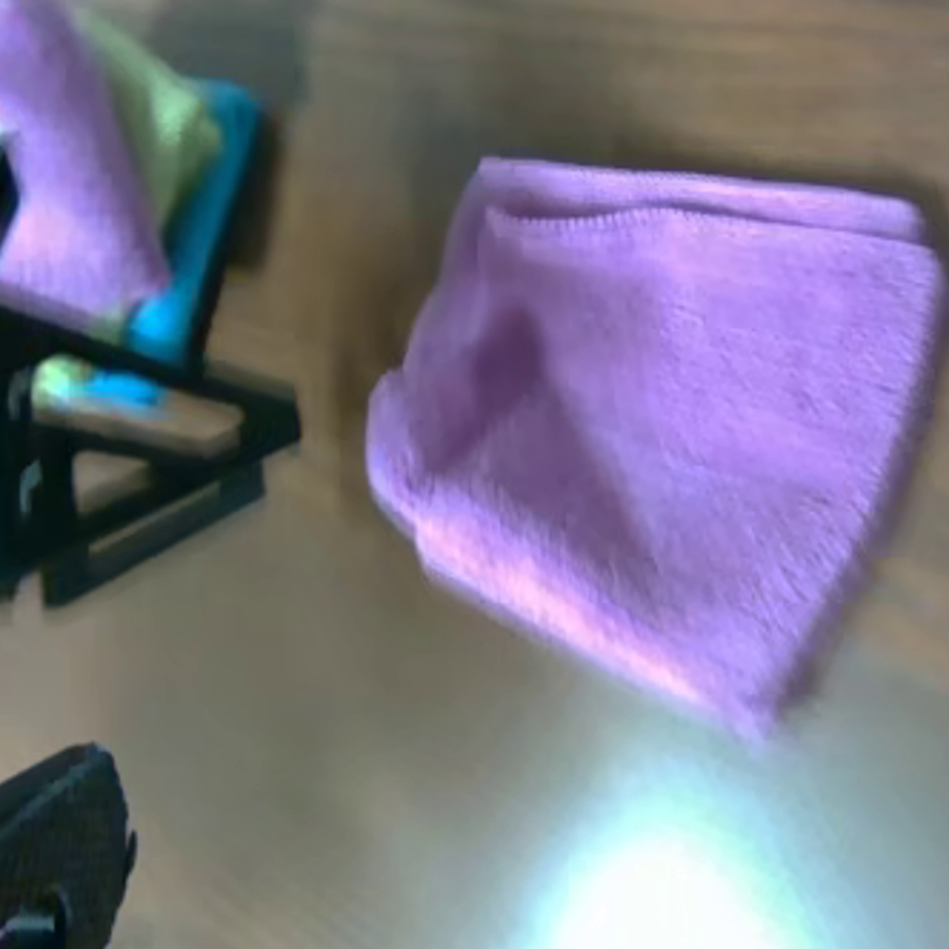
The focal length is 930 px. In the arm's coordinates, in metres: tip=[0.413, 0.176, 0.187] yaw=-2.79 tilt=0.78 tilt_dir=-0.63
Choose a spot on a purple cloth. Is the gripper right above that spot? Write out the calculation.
Purple cloth: pixel (1, 64)
Spot straight below the gripper: (898, 717)
Offset right in the picture ≈ -0.294 m
Offset up in the picture ≈ 0.238 m
Picture right, in the arm's axes = (cos(yaw), sin(yaw)) = (cos(-2.79), sin(-2.79)) = (-0.939, -0.344)
Picture up, in the arm's axes = (-sin(yaw), cos(yaw)) = (0.344, -0.939)
Move = offset right × picture right + offset up × picture up = -0.294 × (-0.939, -0.344) + 0.238 × (0.344, -0.939) = (0.358, -0.122) m
Goal = tip + move = (0.413, 0.176) + (0.358, -0.122) = (0.771, 0.054) m
Distance to move = √(0.358² + (-0.122)²) = 0.378 m
Lined up (within 0.02 m)? 0.378 ≥ 0.02, so no
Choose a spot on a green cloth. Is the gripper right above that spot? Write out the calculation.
Green cloth: pixel (172, 132)
Spot straight below the gripper: (898, 717)
Offset right in the picture ≈ -0.268 m
Offset up in the picture ≈ 0.231 m
Picture right, in the arm's axes = (cos(yaw), sin(yaw)) = (cos(-2.79), sin(-2.79)) = (-0.939, -0.344)
Picture up, in the arm's axes = (-sin(yaw), cos(yaw)) = (0.344, -0.939)
Move = offset right × picture right + offset up × picture up = -0.268 × (-0.939, -0.344) + 0.231 × (0.344, -0.939) = (0.331, -0.125) m
Goal = tip + move = (0.413, 0.176) + (0.331, -0.125) = (0.744, 0.051) m
Distance to move = √(0.331² + (-0.125)²) = 0.354 m
Lined up (within 0.02 m)? 0.354 ≥ 0.02, so no
